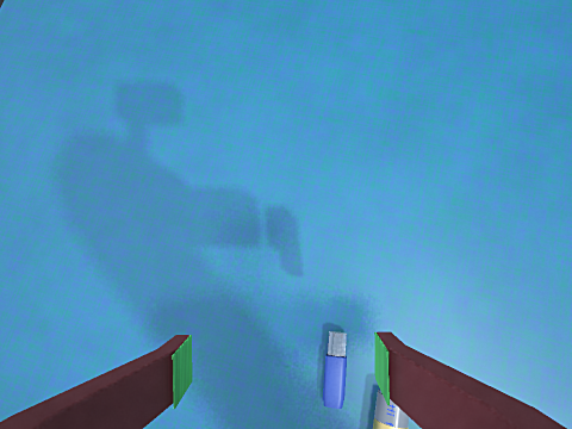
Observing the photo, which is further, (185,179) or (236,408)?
(185,179)

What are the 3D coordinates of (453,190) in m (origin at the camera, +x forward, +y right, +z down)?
(0.261, 0.125, -0.018)

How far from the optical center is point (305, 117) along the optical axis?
11.55 inches

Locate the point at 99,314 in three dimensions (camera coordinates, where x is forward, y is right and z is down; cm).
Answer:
(28.1, -14.4, 7.7)

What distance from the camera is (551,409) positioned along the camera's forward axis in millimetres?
220

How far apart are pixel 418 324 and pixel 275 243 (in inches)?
4.60

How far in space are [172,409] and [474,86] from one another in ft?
1.093

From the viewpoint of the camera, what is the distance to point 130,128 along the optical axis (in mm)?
316

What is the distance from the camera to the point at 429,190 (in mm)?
264

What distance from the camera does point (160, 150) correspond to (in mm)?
307

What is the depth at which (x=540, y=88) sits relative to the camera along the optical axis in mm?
269

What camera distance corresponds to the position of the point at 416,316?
24.5cm

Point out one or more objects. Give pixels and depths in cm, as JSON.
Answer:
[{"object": "plug", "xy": [335, 371], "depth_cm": 23.3}]

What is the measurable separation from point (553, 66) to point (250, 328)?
12.11 inches

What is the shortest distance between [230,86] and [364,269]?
19.2cm

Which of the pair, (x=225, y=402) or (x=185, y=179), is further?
(x=185, y=179)

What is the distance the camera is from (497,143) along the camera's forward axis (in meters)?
0.264
